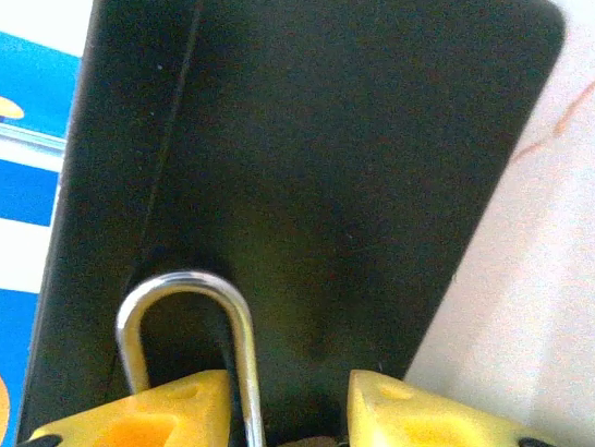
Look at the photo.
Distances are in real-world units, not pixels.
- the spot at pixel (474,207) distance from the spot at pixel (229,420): 3 in
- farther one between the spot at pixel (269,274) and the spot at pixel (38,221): the spot at pixel (38,221)
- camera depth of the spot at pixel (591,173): 3 in
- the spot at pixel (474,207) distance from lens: 4 in
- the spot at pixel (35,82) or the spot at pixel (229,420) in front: the spot at pixel (229,420)
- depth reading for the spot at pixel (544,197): 3 in
